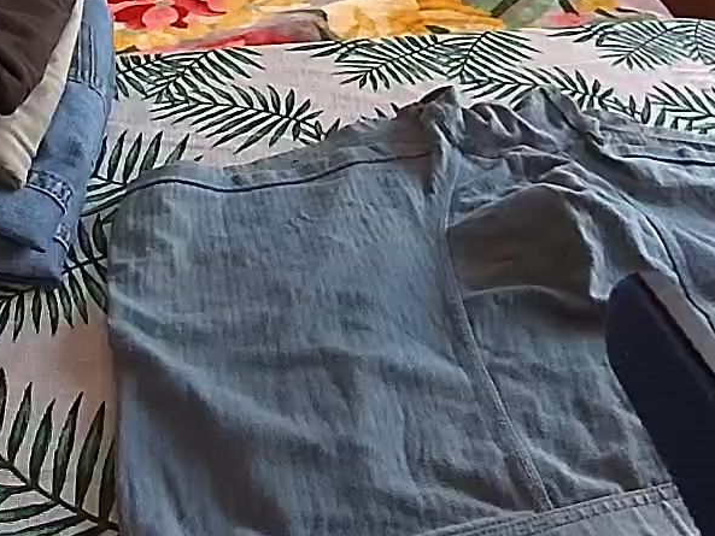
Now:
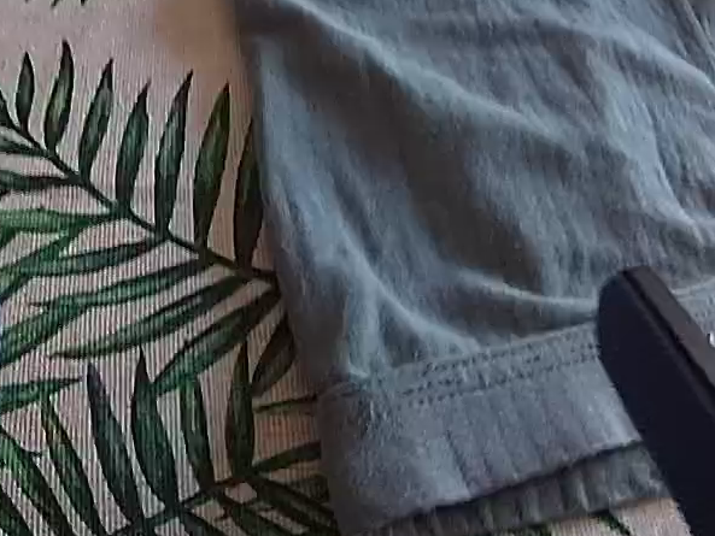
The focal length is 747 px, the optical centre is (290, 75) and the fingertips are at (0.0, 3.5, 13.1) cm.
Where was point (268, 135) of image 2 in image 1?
[121, 440]
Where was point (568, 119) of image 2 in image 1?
[328, 424]
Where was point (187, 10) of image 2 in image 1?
[82, 346]
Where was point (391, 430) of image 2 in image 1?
out of view
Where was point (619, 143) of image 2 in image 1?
[365, 440]
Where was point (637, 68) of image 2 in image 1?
[398, 377]
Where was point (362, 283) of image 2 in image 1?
[165, 535]
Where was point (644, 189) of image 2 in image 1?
[380, 471]
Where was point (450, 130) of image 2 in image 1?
[238, 438]
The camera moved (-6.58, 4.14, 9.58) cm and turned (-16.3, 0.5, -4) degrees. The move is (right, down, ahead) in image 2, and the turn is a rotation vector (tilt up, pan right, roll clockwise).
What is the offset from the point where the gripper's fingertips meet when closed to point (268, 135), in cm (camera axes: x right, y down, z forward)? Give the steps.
In image 1: (121, 440)
Lens distortion: too large to triangulate
Depth by eye ≈ 17.6 cm
Right of the camera = (x - centre x) * depth / focal length = (268 - 290) * 17.6 / 747 = -0.5 cm
Down from the camera = (y - centre y) * depth / focal length = (135 - 75) * 17.6 / 747 = 1.4 cm
From the fingertips = (right, down, depth) - fingertips = (-0.5, 1.4, 17.6) - (0.0, 3.5, 13.1) = (-0.5, -2.1, 4.5) cm
Between the fingers? no
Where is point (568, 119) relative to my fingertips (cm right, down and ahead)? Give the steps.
In image 1: (328, 424)
Lens distortion: large, but it has little effect on this depth
Corrected for the turn = (328, 424) rotated by (16.3, -0.5, 4) degrees = (303, 191)
Parallax in x = 303 - 568 = -265 px
Pixels from centre = 303 - 290 = 13 px
Depth = (focal length * move right - pixels from centre * move ahead) / parallax = (747 * (-6.58) - 13 * 9.58) / (-265) = (-4915.26 - 124.54) / (-265) = -5039.8 / (-265) = 19.0 cm
Right of the camera ≈ 7.4 cm
Down from the camera ≈ 1.2 cm
From the fingertips = (right, down, depth) - fingertips = (7.4, 1.2, 19.0) - (0.0, 3.5, 13.1) = (7.4, -2.3, 5.9) cm
Between the fingers? no
